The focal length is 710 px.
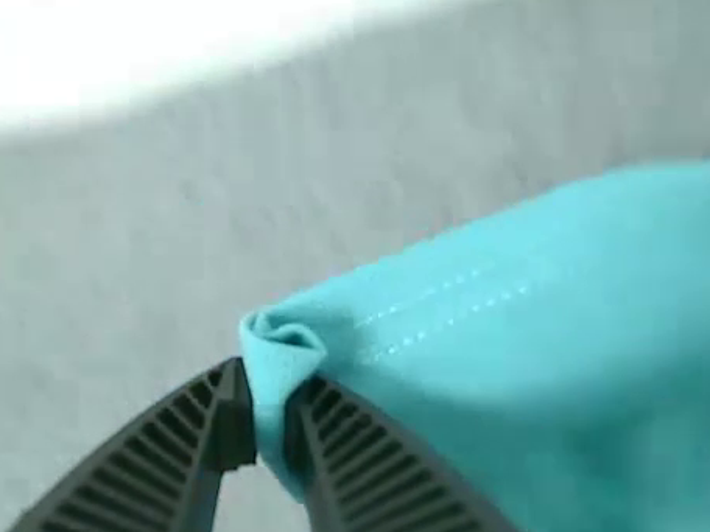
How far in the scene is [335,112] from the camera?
0.407 meters

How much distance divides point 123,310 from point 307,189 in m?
0.124

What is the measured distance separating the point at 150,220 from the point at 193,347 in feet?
0.271

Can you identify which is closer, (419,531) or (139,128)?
(419,531)

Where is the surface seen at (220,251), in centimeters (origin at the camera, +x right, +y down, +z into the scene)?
(-7.5, -0.8, 39.3)

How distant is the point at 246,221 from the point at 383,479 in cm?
30.8

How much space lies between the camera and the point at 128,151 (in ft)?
1.385

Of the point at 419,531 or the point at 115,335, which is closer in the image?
the point at 419,531

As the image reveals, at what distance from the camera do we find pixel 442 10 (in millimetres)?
412

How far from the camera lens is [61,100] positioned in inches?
17.12

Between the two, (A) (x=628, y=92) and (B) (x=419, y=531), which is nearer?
(B) (x=419, y=531)

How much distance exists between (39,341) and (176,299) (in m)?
0.083

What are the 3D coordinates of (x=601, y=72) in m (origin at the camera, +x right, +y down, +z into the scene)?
(0.129, -0.102, 0.386)

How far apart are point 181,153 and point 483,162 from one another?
0.175 metres

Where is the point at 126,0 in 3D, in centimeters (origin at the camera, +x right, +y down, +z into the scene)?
(-12.4, -14.5, 37.6)

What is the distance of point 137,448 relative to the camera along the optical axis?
0.104m

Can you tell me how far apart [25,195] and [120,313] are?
0.348ft

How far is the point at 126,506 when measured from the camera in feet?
0.298

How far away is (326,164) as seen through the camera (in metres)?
0.398

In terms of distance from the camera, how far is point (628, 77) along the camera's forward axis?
1.251ft

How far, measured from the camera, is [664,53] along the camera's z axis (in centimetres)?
38.1
